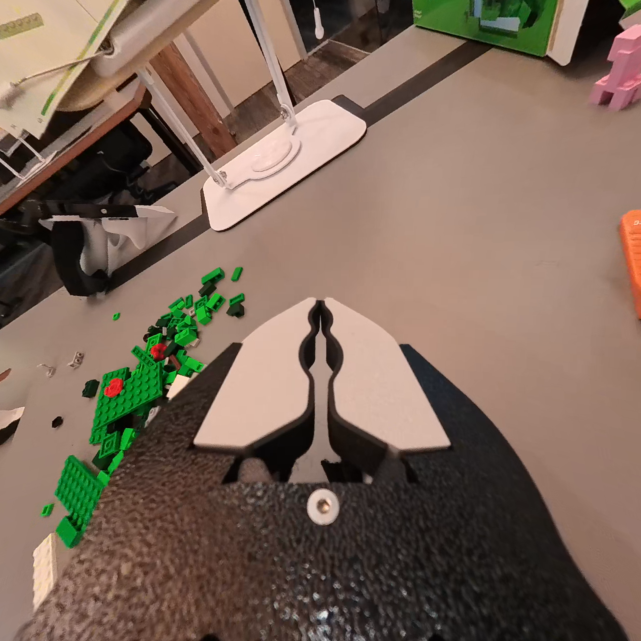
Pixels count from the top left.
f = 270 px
What's the camera's distance to the spot at pixel (x=527, y=374)?
139 mm.
How far is the spot at pixel (x=18, y=212) from where the picture was taken?
1440 mm.
Which of these two is further from the camera: the spot at pixel (x=135, y=296), the spot at pixel (x=500, y=225)?
The spot at pixel (x=135, y=296).
From this vantage point, how far off is the spot at pixel (x=626, y=488)?
107 mm.
Find the depth of the spot at pixel (x=625, y=287).
140 mm.
